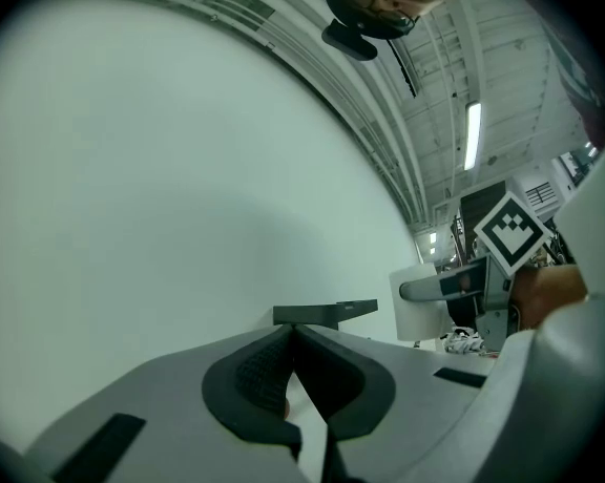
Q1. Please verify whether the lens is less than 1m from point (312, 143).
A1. Yes.

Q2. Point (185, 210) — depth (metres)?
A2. 0.171m.

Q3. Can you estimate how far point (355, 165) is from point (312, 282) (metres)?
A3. 0.992m.

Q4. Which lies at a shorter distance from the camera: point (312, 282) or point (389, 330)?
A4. Point (312, 282).

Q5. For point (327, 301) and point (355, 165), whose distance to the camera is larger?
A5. Point (355, 165).

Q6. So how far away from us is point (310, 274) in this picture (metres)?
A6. 0.311m.

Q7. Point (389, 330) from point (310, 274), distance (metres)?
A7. 0.573m.

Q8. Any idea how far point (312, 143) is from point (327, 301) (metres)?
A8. 0.566m.

